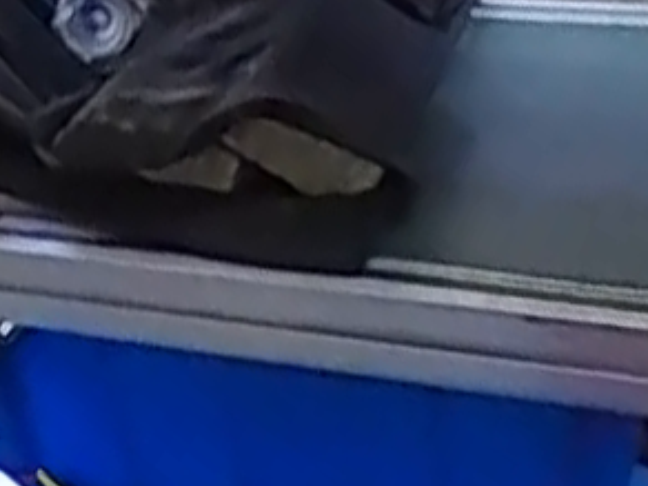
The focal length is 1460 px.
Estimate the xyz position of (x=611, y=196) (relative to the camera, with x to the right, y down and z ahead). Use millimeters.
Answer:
(212, -34, 1070)

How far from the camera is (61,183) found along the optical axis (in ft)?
3.08

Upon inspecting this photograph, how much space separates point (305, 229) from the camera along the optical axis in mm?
900

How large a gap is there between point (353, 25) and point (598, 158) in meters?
0.21

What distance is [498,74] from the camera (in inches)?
48.17

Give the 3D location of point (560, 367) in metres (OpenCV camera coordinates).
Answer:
(0.133, 0.070, 0.819)

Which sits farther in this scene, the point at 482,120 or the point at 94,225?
the point at 482,120

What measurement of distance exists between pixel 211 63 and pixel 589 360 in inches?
12.70

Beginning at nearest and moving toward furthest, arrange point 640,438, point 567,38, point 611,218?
point 640,438
point 611,218
point 567,38

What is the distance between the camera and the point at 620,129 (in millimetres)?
1111

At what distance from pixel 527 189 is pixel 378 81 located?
0.544ft

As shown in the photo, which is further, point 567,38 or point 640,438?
point 567,38

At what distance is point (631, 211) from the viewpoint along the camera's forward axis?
1.05 m

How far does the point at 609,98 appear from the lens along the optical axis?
1.15 meters

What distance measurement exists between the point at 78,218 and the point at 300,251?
149 millimetres

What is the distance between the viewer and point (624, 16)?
1.25m

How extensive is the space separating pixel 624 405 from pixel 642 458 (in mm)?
40

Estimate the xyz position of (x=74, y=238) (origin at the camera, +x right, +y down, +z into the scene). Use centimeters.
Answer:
(-15.7, -0.3, 93.6)

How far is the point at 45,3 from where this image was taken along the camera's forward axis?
1050 mm

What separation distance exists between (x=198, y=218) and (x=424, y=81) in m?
0.20

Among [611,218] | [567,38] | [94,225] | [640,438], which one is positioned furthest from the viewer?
[567,38]

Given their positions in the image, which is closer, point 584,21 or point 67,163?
point 67,163

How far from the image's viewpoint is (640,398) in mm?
803
